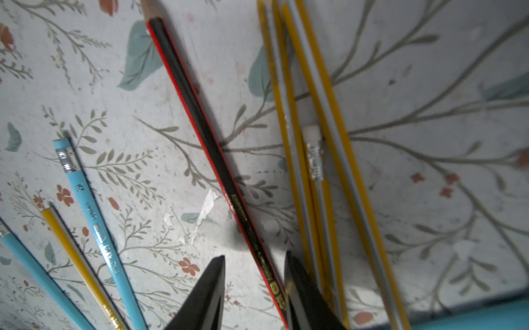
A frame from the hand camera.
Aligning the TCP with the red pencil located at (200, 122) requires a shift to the left.
